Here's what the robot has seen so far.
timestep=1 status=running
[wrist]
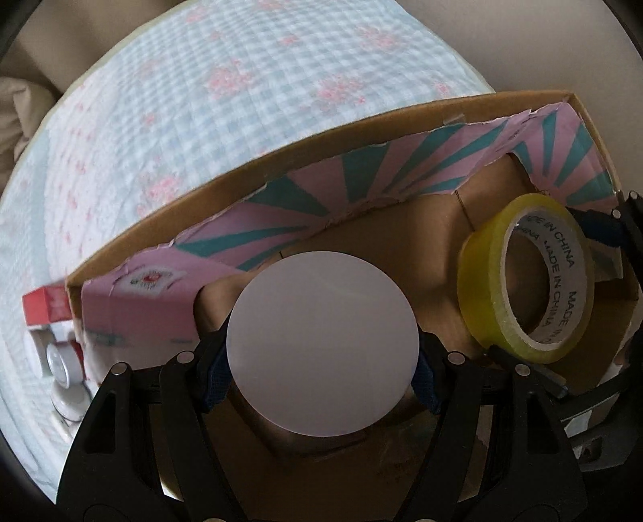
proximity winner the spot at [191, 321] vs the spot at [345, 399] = The spot at [345, 399].
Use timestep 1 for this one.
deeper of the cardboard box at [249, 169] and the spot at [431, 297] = The spot at [431, 297].
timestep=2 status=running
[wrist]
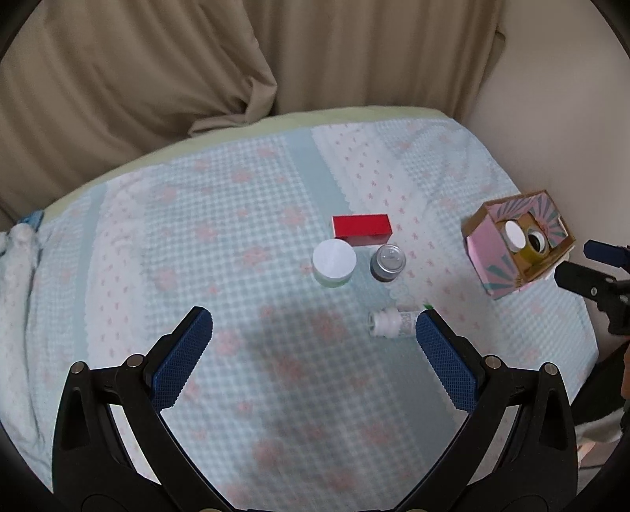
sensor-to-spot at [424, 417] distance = 27.8 cm.
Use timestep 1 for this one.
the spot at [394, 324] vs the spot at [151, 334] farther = The spot at [151, 334].
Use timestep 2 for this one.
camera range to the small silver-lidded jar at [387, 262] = 38.2 cm.
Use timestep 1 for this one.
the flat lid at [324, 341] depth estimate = 7.5 cm.
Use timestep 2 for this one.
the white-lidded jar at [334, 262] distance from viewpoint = 37.5 cm.
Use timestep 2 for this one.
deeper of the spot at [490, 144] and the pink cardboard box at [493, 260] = The spot at [490, 144].
